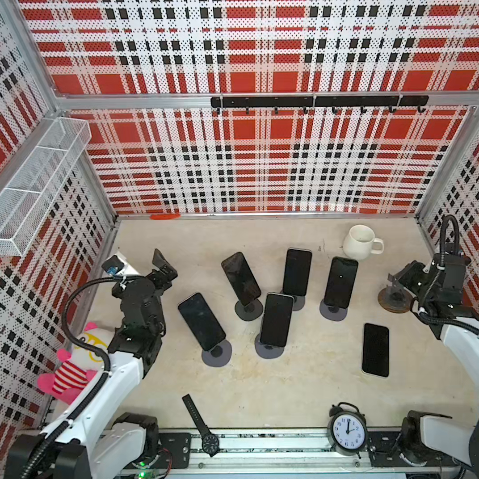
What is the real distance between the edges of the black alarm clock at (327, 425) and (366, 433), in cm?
9.1
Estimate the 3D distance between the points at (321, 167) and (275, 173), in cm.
16.1
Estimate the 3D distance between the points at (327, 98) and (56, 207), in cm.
83.2
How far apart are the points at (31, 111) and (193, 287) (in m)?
0.638
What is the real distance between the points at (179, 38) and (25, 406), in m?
0.981
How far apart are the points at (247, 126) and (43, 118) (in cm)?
56.0
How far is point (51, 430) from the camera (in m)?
0.432
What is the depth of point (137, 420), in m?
0.667
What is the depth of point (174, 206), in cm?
125.9
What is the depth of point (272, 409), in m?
0.813
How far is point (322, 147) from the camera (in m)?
1.067
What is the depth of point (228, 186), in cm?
119.6
